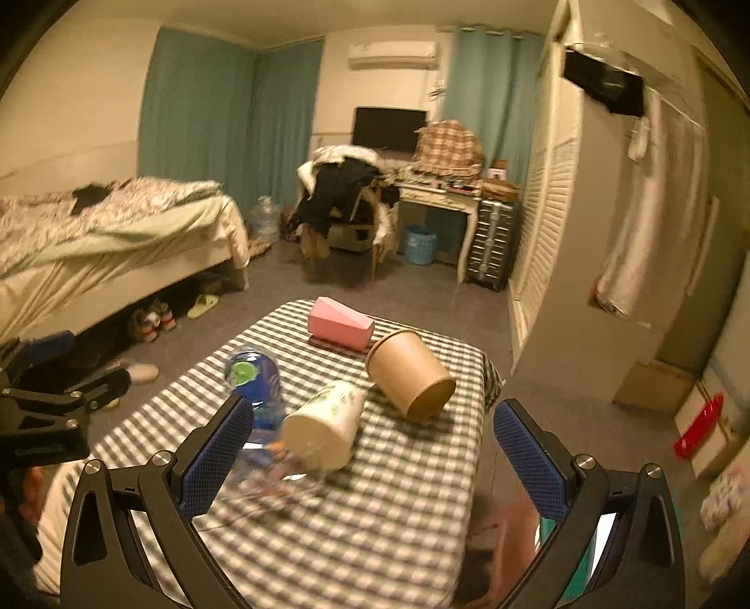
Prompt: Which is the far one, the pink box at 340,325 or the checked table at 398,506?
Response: The more distant is the pink box.

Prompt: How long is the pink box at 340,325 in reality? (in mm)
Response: Approximately 102 mm.

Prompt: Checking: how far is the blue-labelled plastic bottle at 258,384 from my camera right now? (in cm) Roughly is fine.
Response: 27 cm or so.

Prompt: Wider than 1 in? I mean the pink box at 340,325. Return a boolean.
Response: True

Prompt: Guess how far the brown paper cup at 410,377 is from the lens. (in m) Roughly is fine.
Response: Estimated at 0.31 m.

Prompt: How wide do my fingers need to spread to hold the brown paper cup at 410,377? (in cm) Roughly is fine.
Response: I'd put it at 7 cm.

